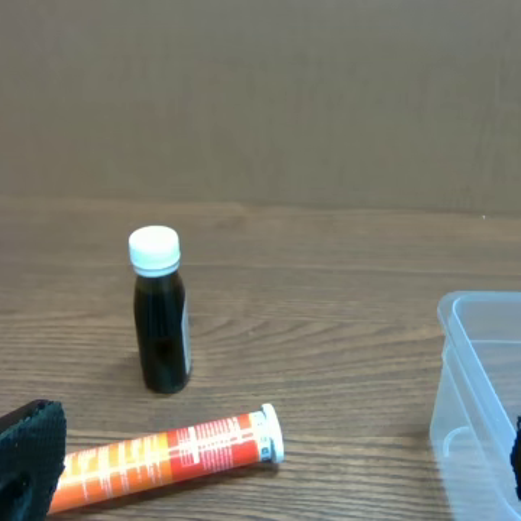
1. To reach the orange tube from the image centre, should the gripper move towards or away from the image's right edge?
away from
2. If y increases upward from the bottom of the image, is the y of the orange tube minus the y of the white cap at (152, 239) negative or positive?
negative
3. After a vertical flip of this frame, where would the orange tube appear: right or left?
left
